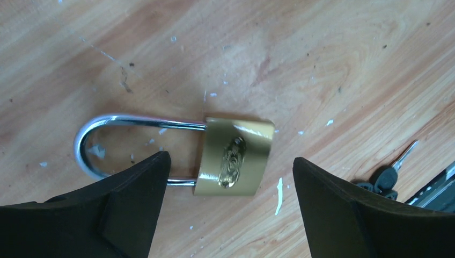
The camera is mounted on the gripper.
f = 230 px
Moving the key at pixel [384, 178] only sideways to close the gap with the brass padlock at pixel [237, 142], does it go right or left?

Left.

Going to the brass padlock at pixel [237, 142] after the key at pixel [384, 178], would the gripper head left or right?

Left.

